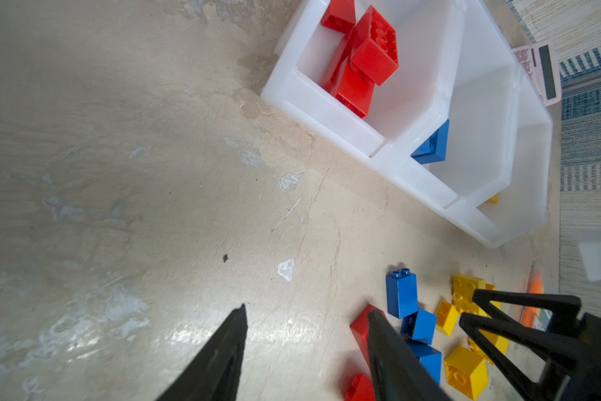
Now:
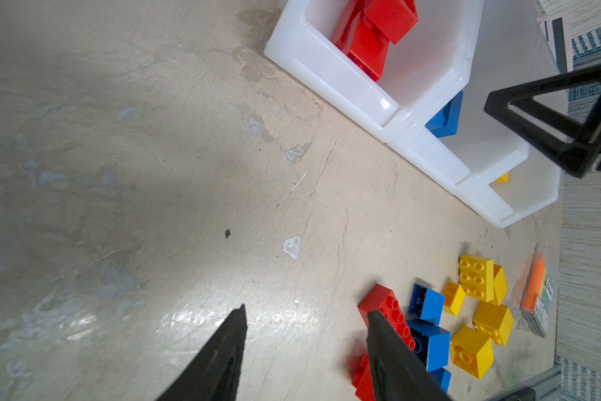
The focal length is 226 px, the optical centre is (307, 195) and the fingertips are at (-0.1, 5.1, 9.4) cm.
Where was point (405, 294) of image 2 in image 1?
[397, 314]
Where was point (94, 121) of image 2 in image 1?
[109, 160]
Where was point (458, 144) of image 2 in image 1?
[446, 169]
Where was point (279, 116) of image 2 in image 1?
[274, 148]
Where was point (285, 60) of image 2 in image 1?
[279, 103]
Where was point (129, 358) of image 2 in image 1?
[132, 376]
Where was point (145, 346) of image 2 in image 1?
[146, 365]
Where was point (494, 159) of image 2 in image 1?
[479, 184]
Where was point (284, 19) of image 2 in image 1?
[279, 68]
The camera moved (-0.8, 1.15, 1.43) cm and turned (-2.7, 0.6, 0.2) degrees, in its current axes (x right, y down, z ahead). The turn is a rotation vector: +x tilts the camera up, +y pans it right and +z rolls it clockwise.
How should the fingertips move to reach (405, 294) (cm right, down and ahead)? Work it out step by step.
Same point in image 1: (397, 314)
Lens distortion: small
With the camera's turn undone = (397, 314) rotated by (2.7, -0.6, -0.2) degrees = (393, 300)
Disparity in x = 393 - 405 = -12 px
Pixels from centre = 393 - 307 = 86 px
Depth = (focal length * move right - pixels from centre * move ahead) / disparity = (226 * (-0.8) - 86 * 1.43) / (-12) = (-180.8 - 122.98) / (-12) = -303.78 / (-12) = 25.3 cm
Right of the camera: about 11.0 cm
Down from the camera: about 10.4 cm
From the fingertips = (right, down, depth) - fingertips = (11.0, 10.4, 25.3) - (-0.1, 5.1, 9.4) = (11.1, 5.3, 15.9) cm
If I closed now, would that point be between the fingertips? no
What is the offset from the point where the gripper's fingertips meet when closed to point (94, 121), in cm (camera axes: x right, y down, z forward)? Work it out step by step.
Same point in image 1: (109, 160)
Lens distortion: small
With the camera's turn undone = (109, 160) rotated by (2.7, -0.6, -0.2) degrees = (103, 149)
Disparity in y = 149 - 121 = 28 px
Pixels from centre = 149 - 195 = -46 px
Depth = (focal length * move down - pixels from centre * move ahead) / disparity = (226 * 1.15 - (-46) * 1.43) / 28 = (259.9 - (-65.78)) / 28 = 325.68 / 28 = 11.6 cm
Right of the camera: about -10.9 cm
Down from the camera: about -3.5 cm
From the fingertips = (right, down, depth) - fingertips = (-10.9, -3.5, 11.6) - (-0.1, 5.1, 9.4) = (-10.8, -8.6, 2.2) cm
If I closed now, would that point be between the fingertips? no
